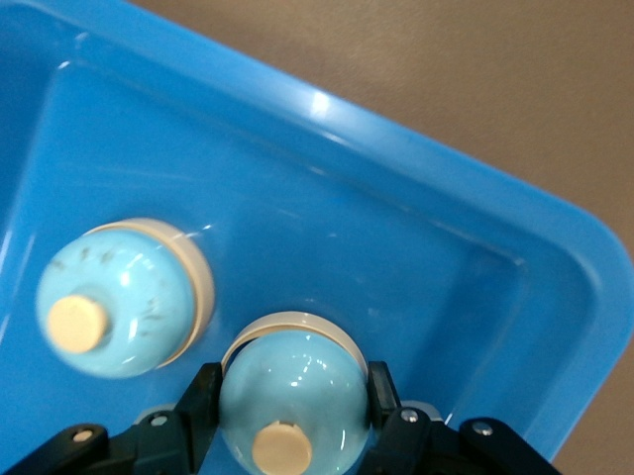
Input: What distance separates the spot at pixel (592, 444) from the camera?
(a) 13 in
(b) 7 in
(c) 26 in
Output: b
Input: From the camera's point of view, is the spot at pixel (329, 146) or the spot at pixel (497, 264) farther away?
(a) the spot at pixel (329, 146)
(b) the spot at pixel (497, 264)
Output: b
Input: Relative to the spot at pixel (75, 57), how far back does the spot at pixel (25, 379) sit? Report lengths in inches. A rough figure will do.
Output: 1 in
